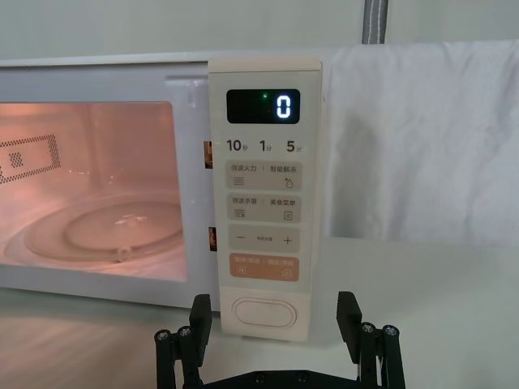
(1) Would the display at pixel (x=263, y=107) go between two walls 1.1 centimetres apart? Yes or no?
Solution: No
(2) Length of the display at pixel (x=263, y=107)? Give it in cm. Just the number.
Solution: 5.2
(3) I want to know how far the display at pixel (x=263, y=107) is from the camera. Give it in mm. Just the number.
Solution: 227
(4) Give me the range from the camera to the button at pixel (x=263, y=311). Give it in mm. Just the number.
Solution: 283
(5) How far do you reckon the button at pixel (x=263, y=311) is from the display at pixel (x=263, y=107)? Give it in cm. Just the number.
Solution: 17.5
